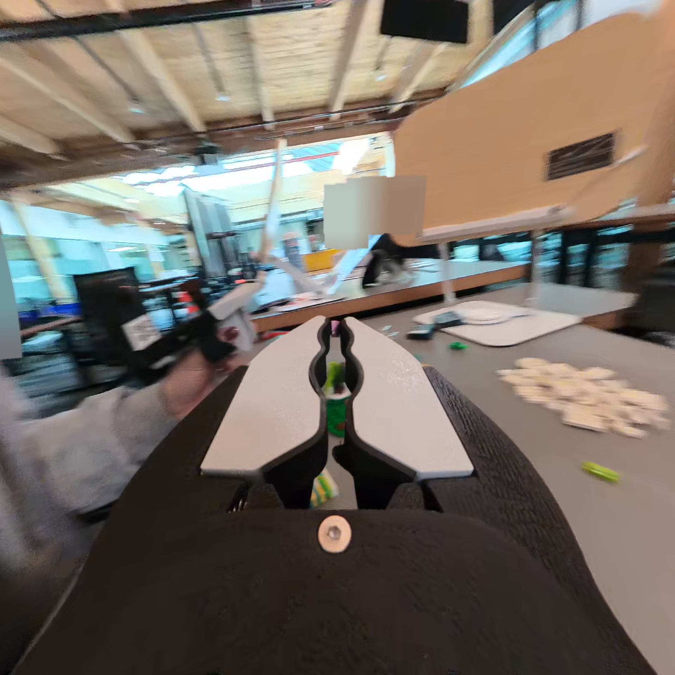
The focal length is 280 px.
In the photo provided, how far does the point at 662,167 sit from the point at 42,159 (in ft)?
25.188

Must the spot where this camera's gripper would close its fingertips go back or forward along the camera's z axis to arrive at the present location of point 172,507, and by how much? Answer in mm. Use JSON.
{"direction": "back", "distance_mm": 87}

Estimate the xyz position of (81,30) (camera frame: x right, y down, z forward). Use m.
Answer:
(-2.273, -2.725, 2.510)

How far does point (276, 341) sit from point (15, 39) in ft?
14.702

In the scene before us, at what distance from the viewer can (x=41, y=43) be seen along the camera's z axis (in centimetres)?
296.5

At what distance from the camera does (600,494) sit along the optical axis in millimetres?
179

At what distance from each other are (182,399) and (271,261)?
42.2 centimetres

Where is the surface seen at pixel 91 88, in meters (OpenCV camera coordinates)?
(-3.225, -3.271, 3.719)

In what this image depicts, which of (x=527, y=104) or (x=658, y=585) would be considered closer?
(x=658, y=585)

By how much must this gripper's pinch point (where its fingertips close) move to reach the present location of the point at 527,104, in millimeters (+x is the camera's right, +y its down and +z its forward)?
(268, -320, 254)

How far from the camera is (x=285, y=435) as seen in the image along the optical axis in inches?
2.83

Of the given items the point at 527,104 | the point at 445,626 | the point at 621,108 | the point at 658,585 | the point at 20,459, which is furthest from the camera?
the point at 527,104

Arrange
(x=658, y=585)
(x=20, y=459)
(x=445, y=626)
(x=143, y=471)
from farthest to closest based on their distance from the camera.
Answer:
(x=20, y=459)
(x=658, y=585)
(x=143, y=471)
(x=445, y=626)

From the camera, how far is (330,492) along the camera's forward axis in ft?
0.682

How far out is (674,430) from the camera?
0.215 meters

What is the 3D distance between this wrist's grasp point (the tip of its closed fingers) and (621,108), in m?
0.472

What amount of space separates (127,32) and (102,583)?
4602 millimetres

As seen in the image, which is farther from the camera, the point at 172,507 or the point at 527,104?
the point at 527,104

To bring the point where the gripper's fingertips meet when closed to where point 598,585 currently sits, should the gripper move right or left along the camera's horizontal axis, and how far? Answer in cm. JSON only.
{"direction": "right", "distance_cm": 12.8}

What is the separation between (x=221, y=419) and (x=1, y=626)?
372 mm

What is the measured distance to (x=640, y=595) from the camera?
13.2cm

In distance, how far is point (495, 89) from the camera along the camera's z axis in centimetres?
42.2

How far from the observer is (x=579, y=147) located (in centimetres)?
36.6

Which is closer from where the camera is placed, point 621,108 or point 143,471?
point 143,471

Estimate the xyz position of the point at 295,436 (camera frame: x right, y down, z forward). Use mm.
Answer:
(-11, 25, 72)

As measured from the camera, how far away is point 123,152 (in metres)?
4.852

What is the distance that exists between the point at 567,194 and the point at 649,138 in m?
0.084
